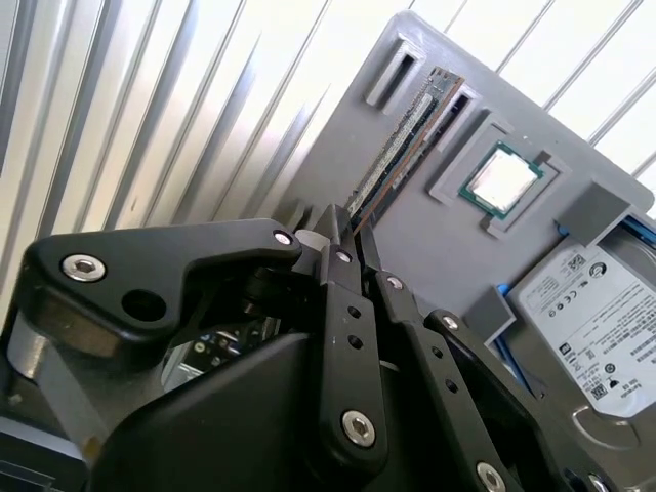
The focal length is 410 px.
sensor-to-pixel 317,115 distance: 244 mm
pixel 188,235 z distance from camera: 89 mm
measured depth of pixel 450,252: 280 mm
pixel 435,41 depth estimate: 220 mm
